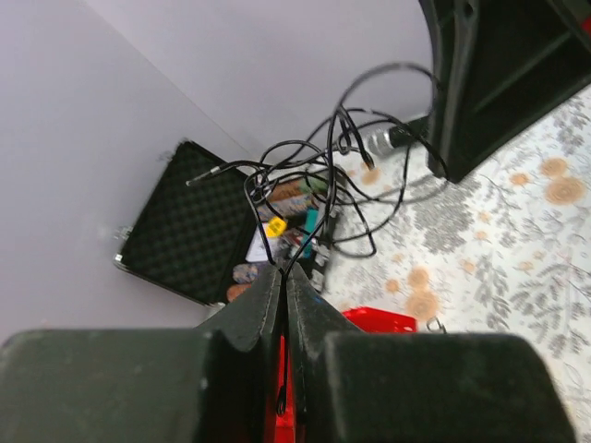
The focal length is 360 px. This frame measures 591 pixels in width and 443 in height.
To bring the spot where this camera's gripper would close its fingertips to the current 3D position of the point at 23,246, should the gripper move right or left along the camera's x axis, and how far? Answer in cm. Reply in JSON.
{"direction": "left", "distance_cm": 40.7}

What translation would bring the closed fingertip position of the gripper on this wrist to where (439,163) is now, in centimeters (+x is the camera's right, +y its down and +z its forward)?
(8.8, -5.3, 5.7)

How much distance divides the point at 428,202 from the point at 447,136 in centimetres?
38.6

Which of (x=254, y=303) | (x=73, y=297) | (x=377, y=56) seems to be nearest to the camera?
(x=254, y=303)

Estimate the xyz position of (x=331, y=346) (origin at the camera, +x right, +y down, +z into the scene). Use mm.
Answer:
(4, 11, 33)

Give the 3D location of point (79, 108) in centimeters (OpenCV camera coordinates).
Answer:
(-38.1, -21.3, 65.5)

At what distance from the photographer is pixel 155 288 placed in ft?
2.301

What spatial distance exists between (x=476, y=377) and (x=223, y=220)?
2.457ft

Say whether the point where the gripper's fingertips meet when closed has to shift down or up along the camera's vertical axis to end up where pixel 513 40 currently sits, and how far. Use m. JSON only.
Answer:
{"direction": "up", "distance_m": 0.104}

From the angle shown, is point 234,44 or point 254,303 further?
point 234,44

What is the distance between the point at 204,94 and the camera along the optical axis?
83.3 cm

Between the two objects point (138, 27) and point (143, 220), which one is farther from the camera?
point (138, 27)

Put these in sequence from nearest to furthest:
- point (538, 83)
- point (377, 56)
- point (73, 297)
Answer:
point (538, 83), point (73, 297), point (377, 56)

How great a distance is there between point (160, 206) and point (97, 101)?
233 mm

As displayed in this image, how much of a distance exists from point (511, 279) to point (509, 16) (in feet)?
1.110

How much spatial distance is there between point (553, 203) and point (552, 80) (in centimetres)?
32.7

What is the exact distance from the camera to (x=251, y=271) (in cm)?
67.7

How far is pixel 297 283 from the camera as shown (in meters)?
0.112

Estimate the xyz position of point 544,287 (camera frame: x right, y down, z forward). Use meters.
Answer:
(0.280, 0.068, 0.391)

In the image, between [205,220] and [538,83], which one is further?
[205,220]

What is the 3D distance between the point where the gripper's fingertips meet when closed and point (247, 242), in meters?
0.620

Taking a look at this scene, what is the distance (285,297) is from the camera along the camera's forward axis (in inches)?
4.04

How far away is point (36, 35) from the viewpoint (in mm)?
622

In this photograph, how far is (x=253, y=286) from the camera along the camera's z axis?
11.0cm

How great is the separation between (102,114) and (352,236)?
0.523 metres

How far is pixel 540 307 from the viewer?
0.383 metres

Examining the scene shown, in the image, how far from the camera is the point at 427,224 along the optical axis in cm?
53.3
